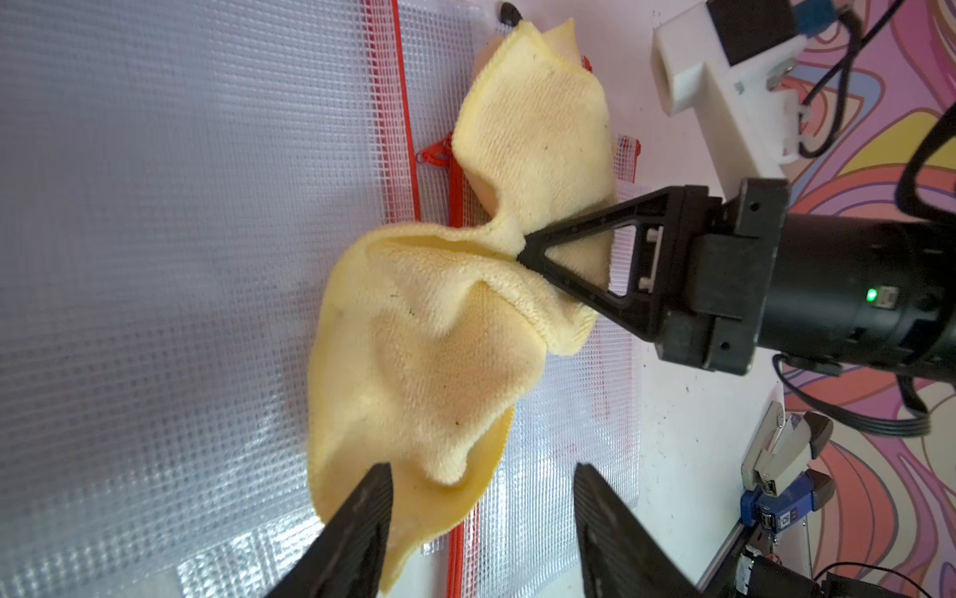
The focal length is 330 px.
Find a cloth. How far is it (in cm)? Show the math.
Pixel: (439, 336)
Opposite edges: (318, 515), (603, 92)
Apparent span = sqrt((603 - 318)^2 + (515 - 92)^2) = 510 px
Real span ≈ 21.4 cm
Distance from the camera = focal length * real span / apparent span = 330 * 21.4 / 510 = 13.8 cm
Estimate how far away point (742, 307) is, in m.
0.126
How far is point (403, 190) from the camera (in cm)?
15.8
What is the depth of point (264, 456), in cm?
12.7
